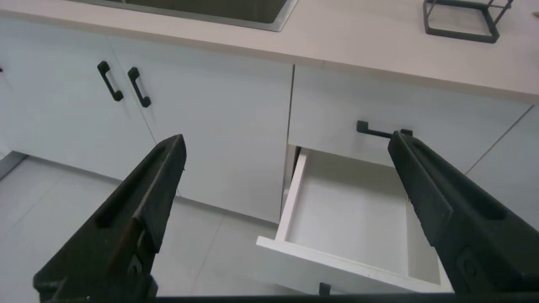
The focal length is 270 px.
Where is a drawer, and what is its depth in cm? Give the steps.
Pixel: (457, 121)
Opposite edges: (291, 106), (496, 141)
Size in pixels = sqrt((496 - 291)^2 + (141 - 106)^2) = 208 px
Actual size: about 36.0 cm
Distance = focal length * actual size / size in pixels = 270 * 36.0 / 208 = 46.7 cm
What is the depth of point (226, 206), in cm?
94.2
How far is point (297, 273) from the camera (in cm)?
53.8
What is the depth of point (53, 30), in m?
0.548
